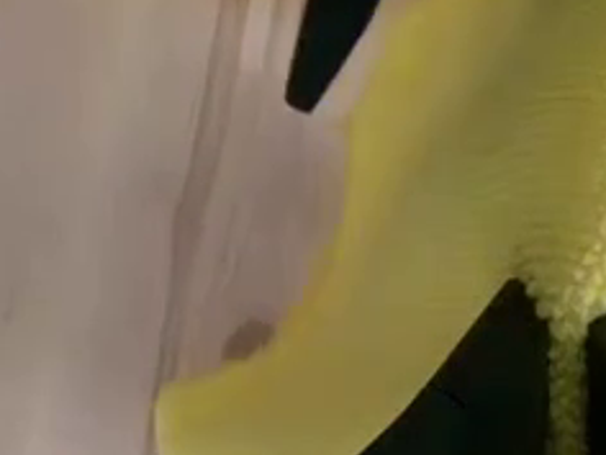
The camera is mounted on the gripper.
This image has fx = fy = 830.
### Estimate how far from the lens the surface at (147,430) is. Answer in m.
Somewhere near 0.306m.

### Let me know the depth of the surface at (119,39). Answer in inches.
Roughly 12.9in.

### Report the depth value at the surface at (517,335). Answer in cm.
About 8.4cm.

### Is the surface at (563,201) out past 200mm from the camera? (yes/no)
No

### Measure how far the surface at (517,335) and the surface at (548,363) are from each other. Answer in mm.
5mm or so.

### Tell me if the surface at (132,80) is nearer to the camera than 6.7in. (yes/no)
No

